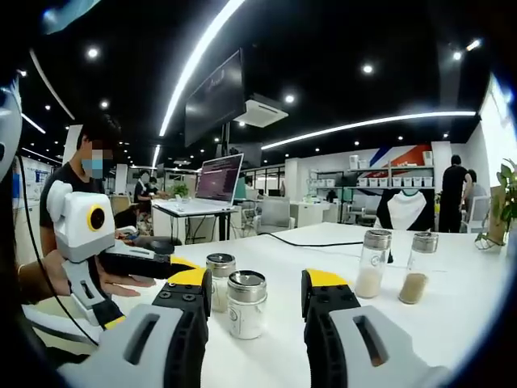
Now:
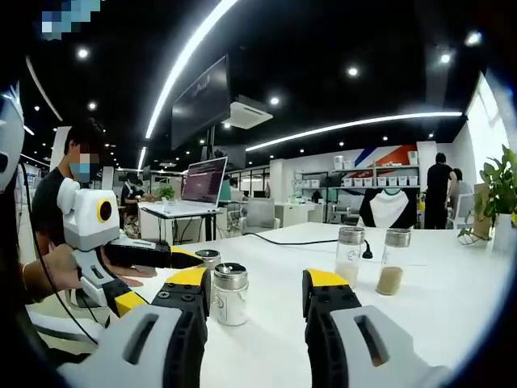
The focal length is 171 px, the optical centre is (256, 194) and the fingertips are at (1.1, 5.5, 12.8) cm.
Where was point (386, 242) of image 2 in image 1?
[413, 246]
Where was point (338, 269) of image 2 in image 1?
[362, 275]
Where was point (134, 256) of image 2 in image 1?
[130, 266]
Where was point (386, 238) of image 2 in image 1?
[413, 242]
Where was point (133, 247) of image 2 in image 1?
[129, 256]
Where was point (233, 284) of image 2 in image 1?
[249, 297]
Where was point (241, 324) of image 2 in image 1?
[256, 337]
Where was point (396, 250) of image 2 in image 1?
[422, 256]
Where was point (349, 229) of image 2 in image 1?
[376, 233]
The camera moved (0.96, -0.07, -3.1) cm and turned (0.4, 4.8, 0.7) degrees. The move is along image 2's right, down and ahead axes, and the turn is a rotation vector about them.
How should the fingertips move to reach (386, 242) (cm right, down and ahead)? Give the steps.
Match in image 1: (413, 246)
Lens distortion: too large to triangulate
Estimated depth ≈ 23.8 cm
Right of the camera ≈ 24.0 cm
Down from the camera ≈ 8.9 cm
From the fingertips = (right, down, depth) - fingertips = (24.0, 8.9, 23.8) - (1.1, 5.5, 12.8) = (22.9, 3.4, 11.0) cm
Between the fingers? no
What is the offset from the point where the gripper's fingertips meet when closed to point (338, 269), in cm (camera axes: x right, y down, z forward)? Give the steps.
Match in image 1: (362, 275)
Lens distortion: too large to triangulate
Estimated depth ≈ 28.2 cm
Right of the camera ≈ 16.1 cm
Down from the camera ≈ 14.7 cm
From the fingertips = (right, down, depth) - fingertips = (16.1, 14.7, 28.2) - (1.1, 5.5, 12.8) = (15.0, 9.2, 15.4) cm
Between the fingers? no
